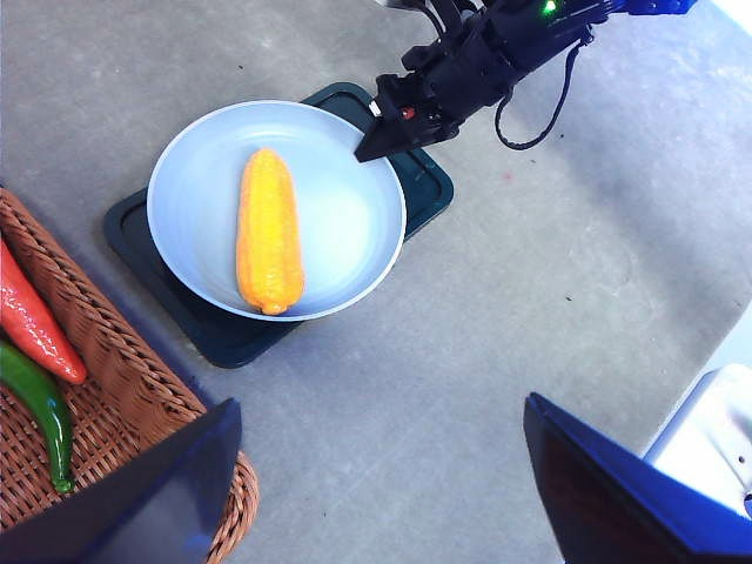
in this photo, which way does the blue plate at x=199, y=175 have to slide to end up at the black tray at x=428, y=187: right or left?
right
answer left or right: which way must the brown wicker basket at x=129, y=376 move to be horizontally centred in the image?
right
Up or down in the image: which way must the orange-yellow corn at x=268, y=230 move to reach the green chili at x=41, y=411?
down
Does the green chili at x=41, y=411 have to move left or right to be centred horizontally in the picture?
right
Holding the gripper in place, would the red-orange carrot at x=37, y=316 need a rightward shift to come in line with it?
yes
Is the hand placed to the right of the orange-yellow corn at x=268, y=230?
yes
When the black tray at x=428, y=187 is moved over to the brown wicker basket at x=129, y=376, does it end up farther from the camera or closer to it?
closer
compared to the black tray at x=428, y=187, is the green chili at x=41, y=411 closer to or farther from the camera?
closer
